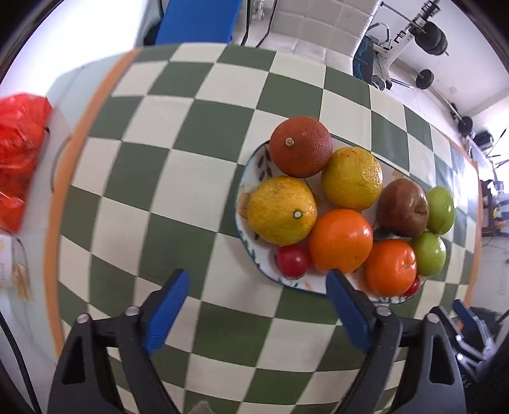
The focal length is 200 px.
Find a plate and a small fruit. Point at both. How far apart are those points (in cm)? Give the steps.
Plate: at (260, 167), depth ≈ 18.0 cm
Small fruit: at (282, 207), depth ≈ 13.8 cm
Difference across the image ≈ 4.3 cm
Depth difference = 18.0 − 13.8 = 4.2 cm
Distance = √(difference across the image² + depth difference²) = √(4.3² + 4.2²) = 6.0 cm
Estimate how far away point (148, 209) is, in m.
0.19
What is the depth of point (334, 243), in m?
0.14
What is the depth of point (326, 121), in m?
0.21
